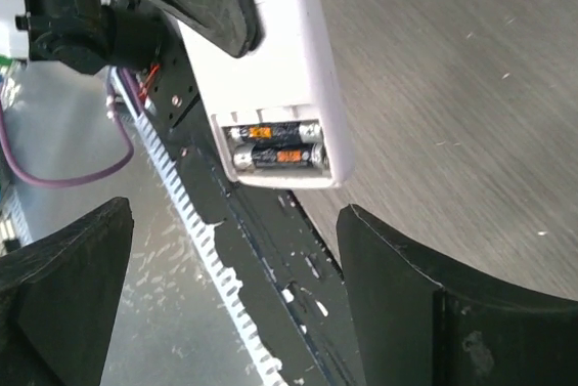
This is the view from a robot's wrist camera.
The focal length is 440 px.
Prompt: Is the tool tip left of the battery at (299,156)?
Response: Yes.

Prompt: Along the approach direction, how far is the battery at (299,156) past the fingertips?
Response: 18mm.

